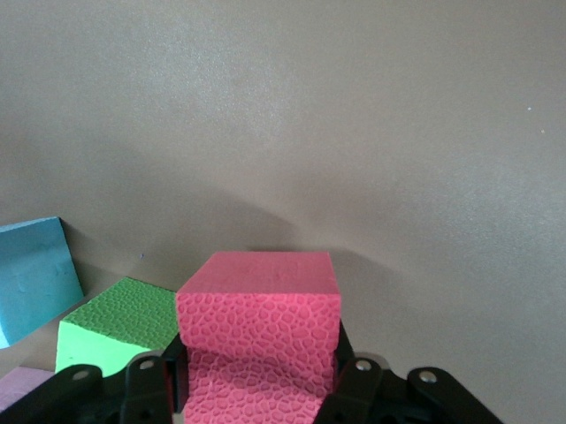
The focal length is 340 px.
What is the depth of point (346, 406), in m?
0.087
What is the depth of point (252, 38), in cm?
18.9
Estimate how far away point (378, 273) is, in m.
0.210
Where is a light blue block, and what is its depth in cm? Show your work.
Position in the image: (40, 287)
Endpoints: (41, 219), (41, 325)
Size in the image = 325 - 219 = 106 px
Actual size ~ 6.4 cm
Distance from the camera = focal length * actual size / size in the image = 340 * 6.4 / 106 = 20.5 cm
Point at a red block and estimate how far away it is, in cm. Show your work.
Position in the image: (258, 313)
Endpoints: (181, 336), (337, 337)
Size in the image = sqrt((337 - 181)**2 + (337 - 336)**2) = 156 px
Actual size ~ 5.9 cm
Distance from the camera = focal length * actual size / size in the image = 340 * 5.9 / 156 = 12.9 cm
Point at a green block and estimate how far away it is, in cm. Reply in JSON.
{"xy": [128, 321], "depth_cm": 18.8}
